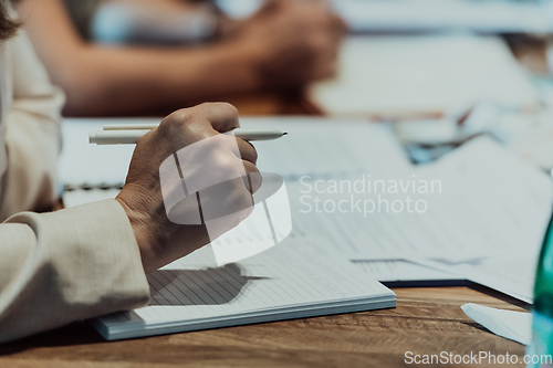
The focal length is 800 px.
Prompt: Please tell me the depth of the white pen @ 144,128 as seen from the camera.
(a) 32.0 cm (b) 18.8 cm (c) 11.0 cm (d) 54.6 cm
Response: d

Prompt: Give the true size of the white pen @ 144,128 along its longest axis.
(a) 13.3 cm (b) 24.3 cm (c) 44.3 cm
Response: a

